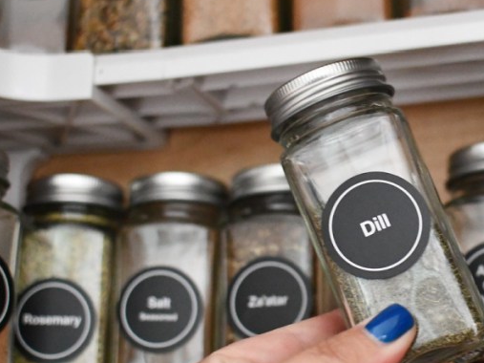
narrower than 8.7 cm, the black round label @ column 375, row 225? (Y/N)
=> Y
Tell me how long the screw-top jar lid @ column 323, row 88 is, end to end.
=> 4.4 cm
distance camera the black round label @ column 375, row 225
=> 51.8 cm
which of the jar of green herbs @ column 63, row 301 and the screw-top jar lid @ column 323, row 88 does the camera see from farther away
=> The jar of green herbs
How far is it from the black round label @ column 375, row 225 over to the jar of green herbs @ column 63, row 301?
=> 16.3 cm
